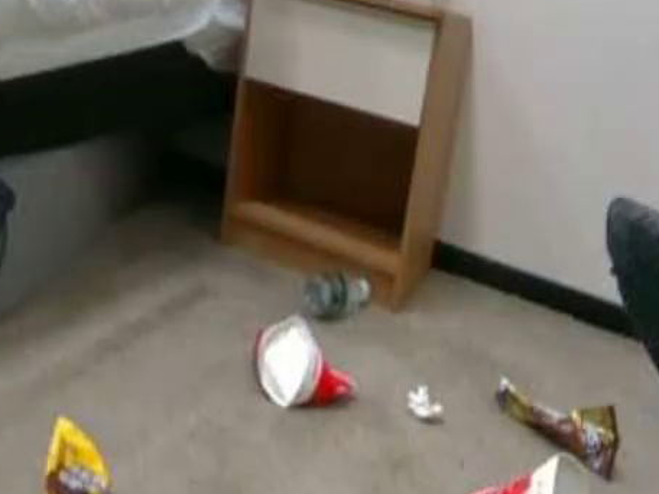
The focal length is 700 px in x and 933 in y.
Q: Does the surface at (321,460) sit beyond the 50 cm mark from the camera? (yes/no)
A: yes
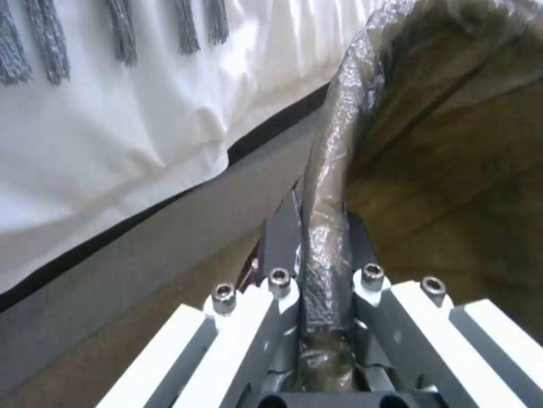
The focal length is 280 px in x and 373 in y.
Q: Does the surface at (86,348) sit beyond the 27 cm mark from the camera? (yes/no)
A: yes
